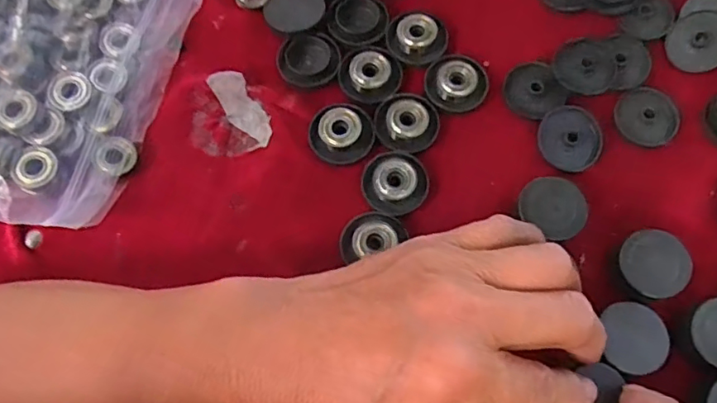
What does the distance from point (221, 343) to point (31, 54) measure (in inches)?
7.60

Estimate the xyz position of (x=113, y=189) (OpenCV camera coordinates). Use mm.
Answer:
(-121, -5, 283)

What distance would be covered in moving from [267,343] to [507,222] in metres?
0.106

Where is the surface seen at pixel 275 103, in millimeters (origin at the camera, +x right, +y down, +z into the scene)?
(-43, -51, 305)

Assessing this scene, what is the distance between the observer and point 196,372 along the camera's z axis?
0.656 feet

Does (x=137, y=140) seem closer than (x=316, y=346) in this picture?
No

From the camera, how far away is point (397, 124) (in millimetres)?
292

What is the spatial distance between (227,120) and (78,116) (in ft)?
0.236

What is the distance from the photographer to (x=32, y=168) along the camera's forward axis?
279 millimetres

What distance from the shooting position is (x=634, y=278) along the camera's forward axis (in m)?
0.256

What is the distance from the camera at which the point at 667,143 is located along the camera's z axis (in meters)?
0.296

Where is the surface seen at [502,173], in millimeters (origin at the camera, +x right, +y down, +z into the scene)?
(75, -14, 292)

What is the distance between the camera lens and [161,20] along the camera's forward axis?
320 mm

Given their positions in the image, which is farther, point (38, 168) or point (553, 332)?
point (38, 168)

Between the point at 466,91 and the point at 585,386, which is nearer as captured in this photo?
the point at 585,386

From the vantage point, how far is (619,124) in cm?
29.7

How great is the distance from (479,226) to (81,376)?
0.162 m

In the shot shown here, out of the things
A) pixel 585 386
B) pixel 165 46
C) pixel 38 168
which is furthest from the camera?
pixel 165 46

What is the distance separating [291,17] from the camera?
0.315m

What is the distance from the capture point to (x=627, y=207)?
0.286 m

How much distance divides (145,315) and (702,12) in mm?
320

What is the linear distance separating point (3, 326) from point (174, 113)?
0.440 feet

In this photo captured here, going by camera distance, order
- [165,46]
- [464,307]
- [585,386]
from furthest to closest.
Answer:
[165,46], [585,386], [464,307]
